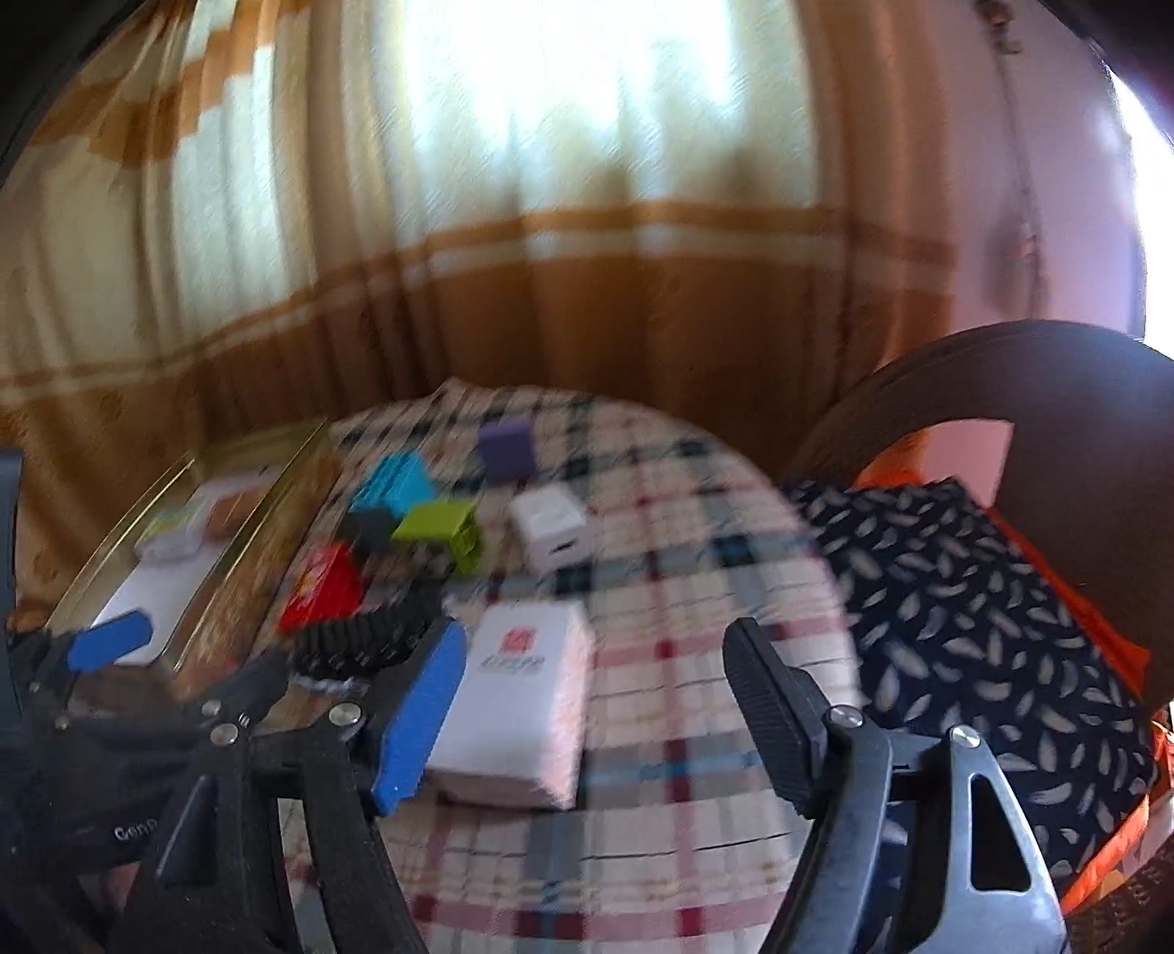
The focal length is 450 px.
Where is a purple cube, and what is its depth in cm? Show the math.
Pixel: (507, 442)
Endpoints: (502, 420), (511, 481)
Size in the image = √((511 − 502)² + (481 − 420)²) = 62 px
Physical size ≈ 4.3 cm
Depth = focal length × physical size / size in the image = 450 × 4.3 / 62 = 31.2 cm
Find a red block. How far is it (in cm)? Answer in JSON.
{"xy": [328, 591], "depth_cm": 19.9}
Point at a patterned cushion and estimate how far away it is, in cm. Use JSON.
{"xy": [960, 630], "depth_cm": 21.6}
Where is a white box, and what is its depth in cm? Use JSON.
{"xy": [507, 746], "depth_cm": 12.4}
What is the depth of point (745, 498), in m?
0.249
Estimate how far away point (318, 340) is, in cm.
69.6
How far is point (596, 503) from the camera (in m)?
0.274
